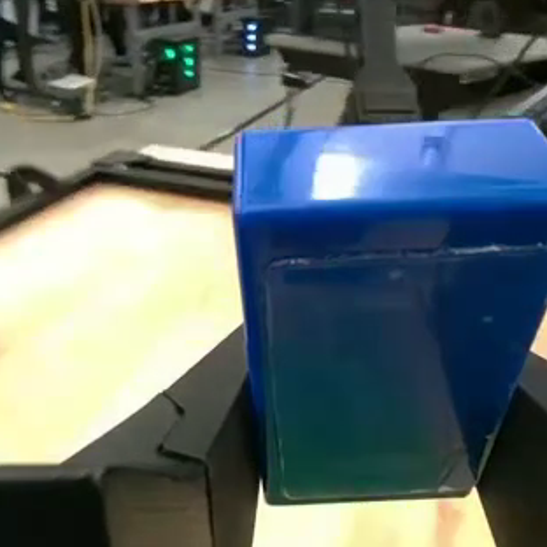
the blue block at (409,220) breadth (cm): 3.5
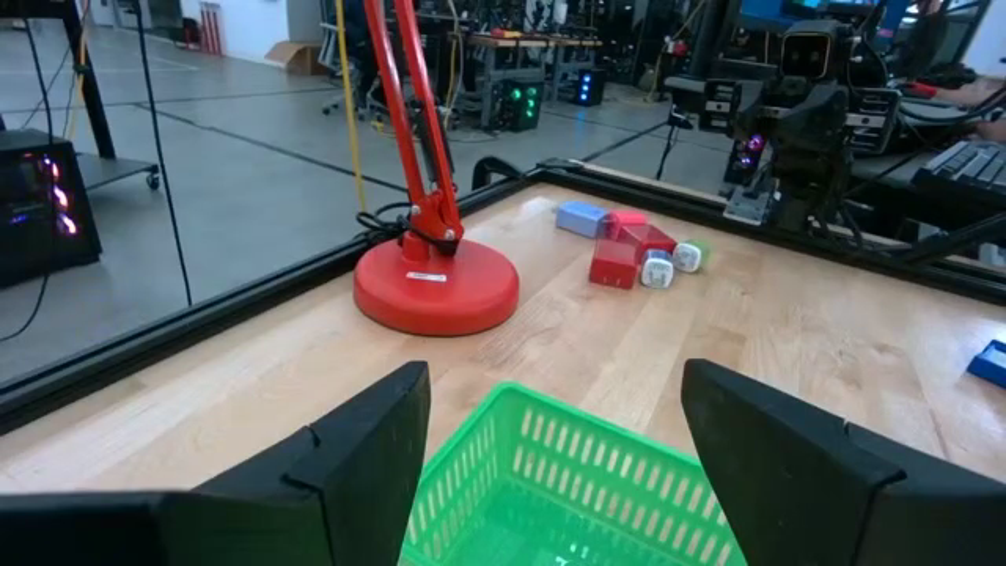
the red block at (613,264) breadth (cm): 4.1
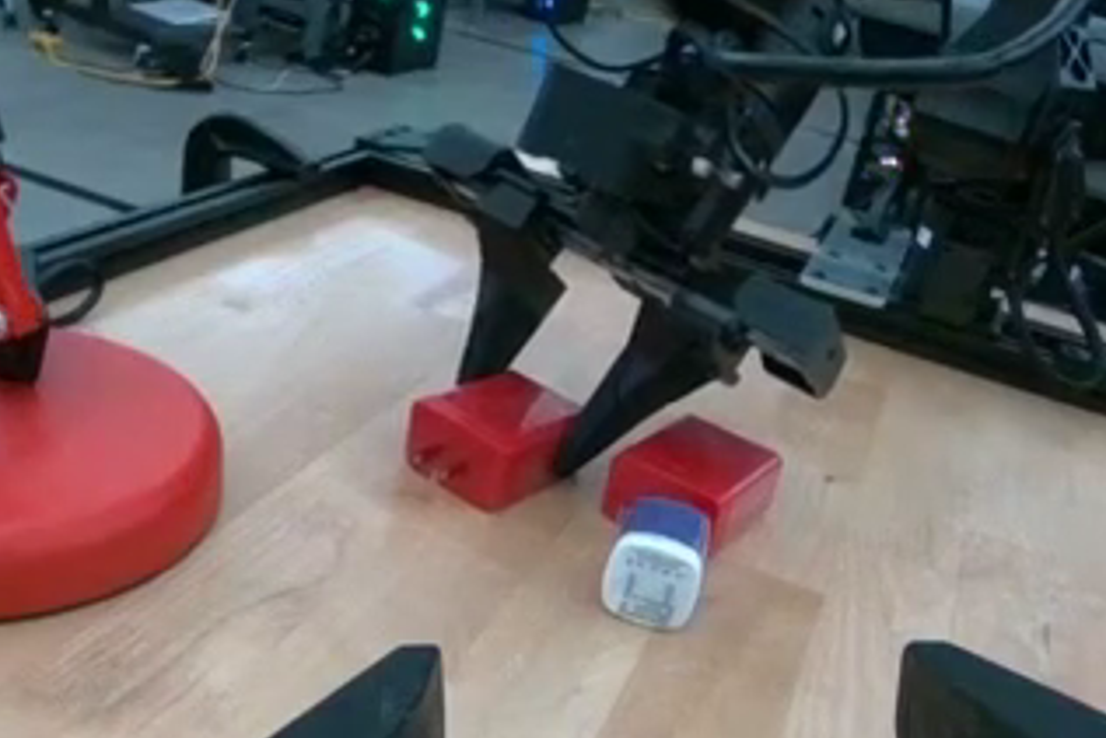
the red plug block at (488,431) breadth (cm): 5.5
